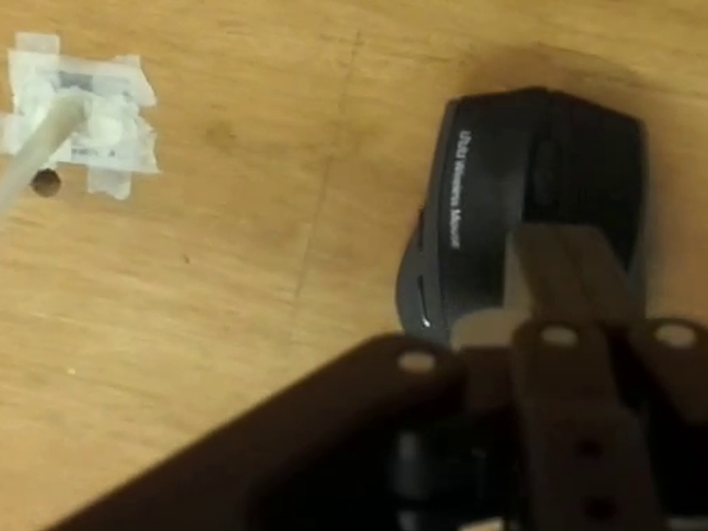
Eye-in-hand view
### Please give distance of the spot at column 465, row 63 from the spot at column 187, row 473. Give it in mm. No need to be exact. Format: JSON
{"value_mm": 195}

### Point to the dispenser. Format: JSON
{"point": null}

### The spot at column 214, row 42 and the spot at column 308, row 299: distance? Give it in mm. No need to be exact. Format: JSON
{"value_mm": 83}

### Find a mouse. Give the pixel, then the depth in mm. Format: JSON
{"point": [493, 181], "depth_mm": 245}

